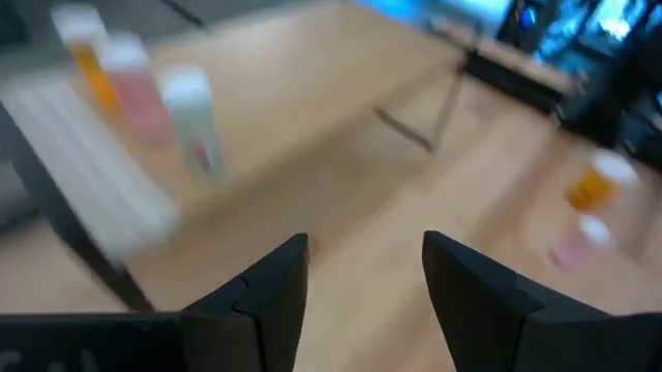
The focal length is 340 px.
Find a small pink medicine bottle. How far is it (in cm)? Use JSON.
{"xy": [120, 51], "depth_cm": 19.5}
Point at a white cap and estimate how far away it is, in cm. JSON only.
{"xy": [77, 19], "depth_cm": 21.5}
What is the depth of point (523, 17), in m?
2.193
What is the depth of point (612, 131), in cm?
53.3
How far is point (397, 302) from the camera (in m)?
0.332
